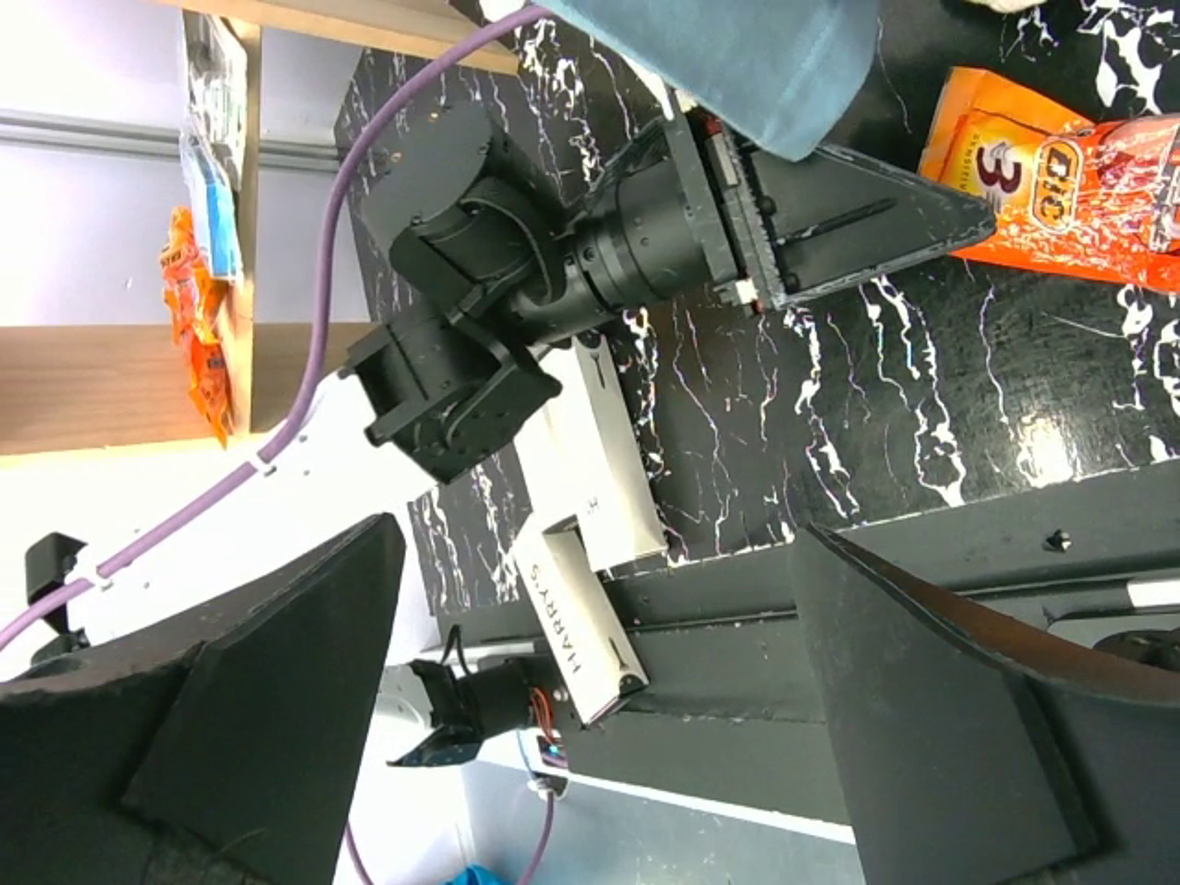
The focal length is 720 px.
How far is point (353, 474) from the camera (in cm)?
33.6
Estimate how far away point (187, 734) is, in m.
0.075
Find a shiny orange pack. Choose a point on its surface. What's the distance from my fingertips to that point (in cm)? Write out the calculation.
Where the fingertips would meet: pixel (588, 544), depth: about 14.9 cm
Shiny orange pack: pixel (1083, 194), depth: about 25.7 cm
Forward = object depth - fingertip depth = 25.7 - 14.9 = 10.8 cm
Right of the fingertips: about 17.7 cm
Down from the fingertips: about -11.1 cm
Total distance = sqrt(forward^2 + right^2 + down^2) = sqrt(10.8^2 + 17.7^2 + (-11.1)^2) = 23.5 cm
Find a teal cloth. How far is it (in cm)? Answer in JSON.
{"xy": [777, 65], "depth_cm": 22.8}
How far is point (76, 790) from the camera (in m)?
0.060
